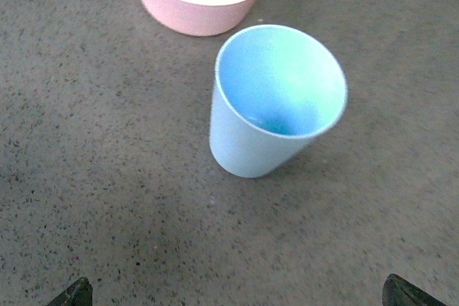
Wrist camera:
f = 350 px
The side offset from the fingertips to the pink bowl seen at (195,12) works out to 1.8 cm left.
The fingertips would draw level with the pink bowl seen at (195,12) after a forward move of 23.3 cm.
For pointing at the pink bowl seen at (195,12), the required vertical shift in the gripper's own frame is up.
